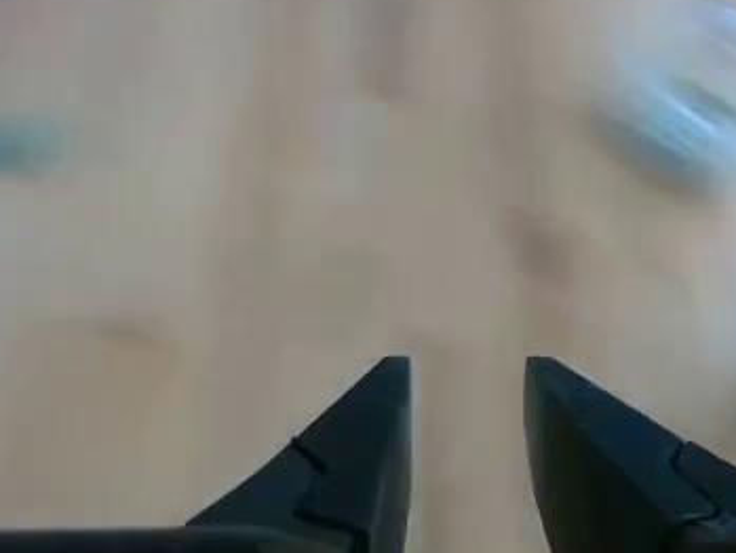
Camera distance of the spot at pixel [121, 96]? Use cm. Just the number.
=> 30.9
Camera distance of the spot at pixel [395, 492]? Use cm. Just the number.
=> 8.2
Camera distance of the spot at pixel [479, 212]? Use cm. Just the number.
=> 31.2
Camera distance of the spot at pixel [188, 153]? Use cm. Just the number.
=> 29.9
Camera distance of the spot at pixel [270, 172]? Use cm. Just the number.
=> 30.2
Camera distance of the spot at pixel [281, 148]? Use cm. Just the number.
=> 31.0
